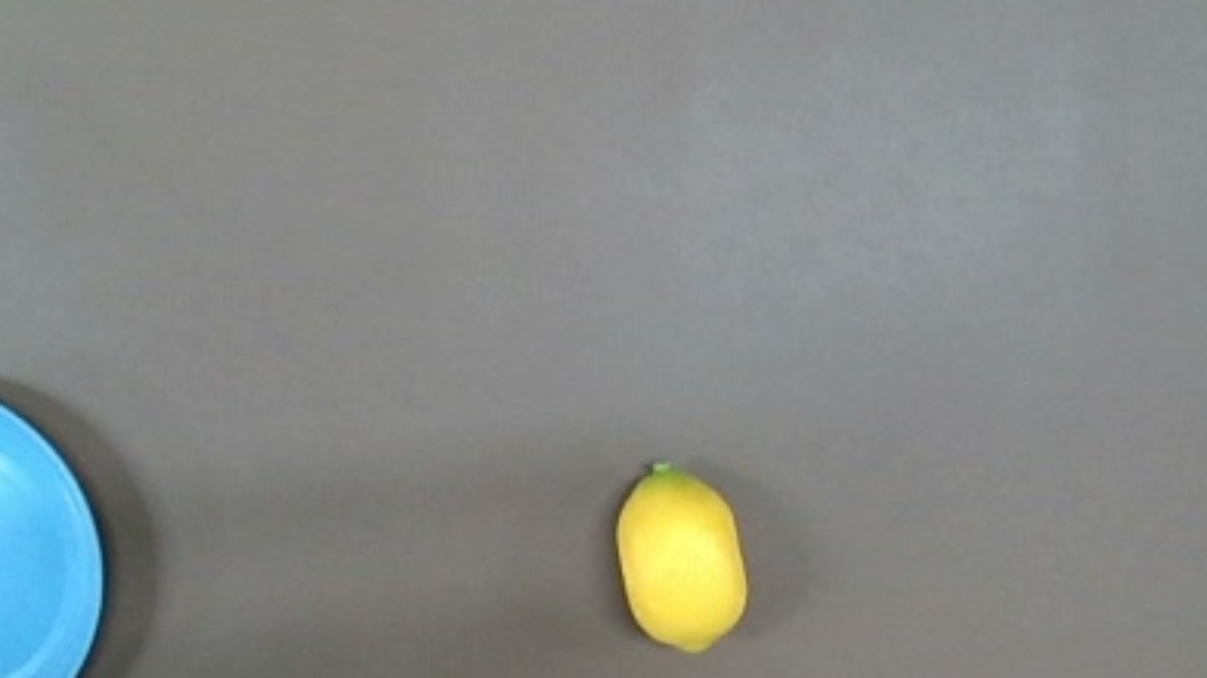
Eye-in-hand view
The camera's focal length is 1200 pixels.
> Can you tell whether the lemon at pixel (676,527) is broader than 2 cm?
Yes.
